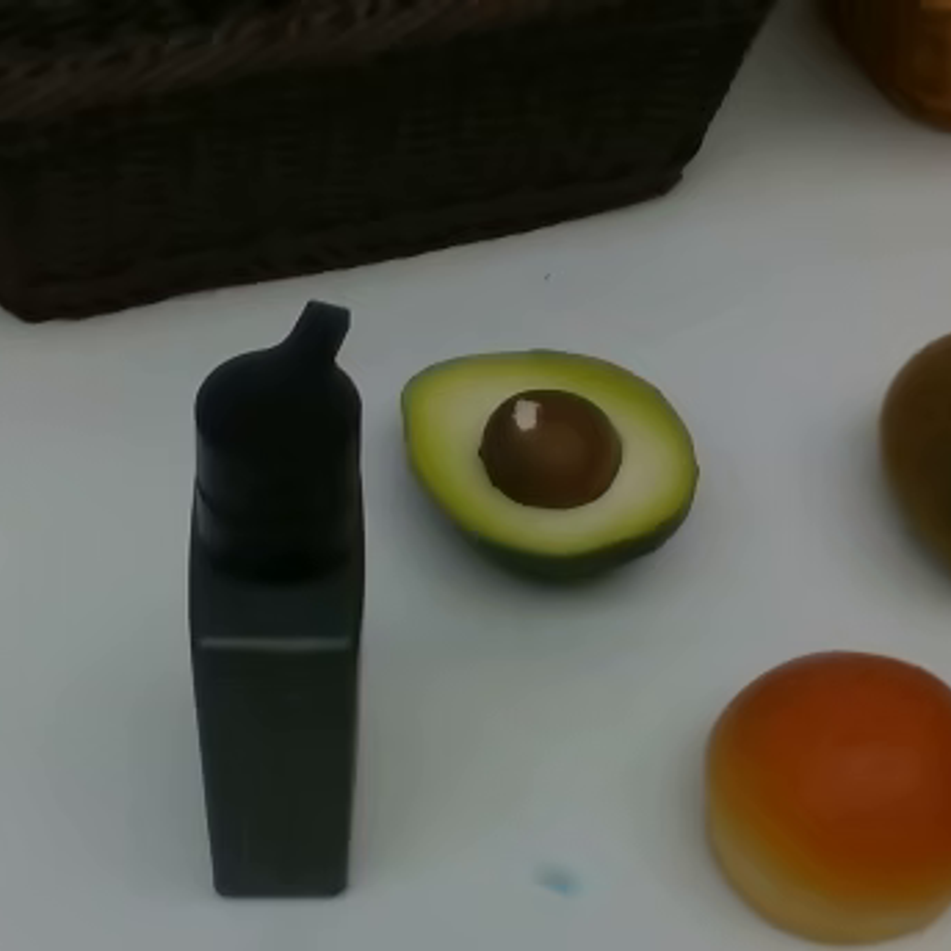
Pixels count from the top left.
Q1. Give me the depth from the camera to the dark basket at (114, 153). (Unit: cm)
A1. 49.0 centimeters

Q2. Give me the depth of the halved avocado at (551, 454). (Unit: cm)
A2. 46.1 centimeters

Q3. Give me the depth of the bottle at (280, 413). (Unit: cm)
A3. 29.0 centimeters

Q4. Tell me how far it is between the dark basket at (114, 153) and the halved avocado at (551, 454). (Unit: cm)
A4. 15.5 centimeters

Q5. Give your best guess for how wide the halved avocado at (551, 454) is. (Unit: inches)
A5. 3.1 inches

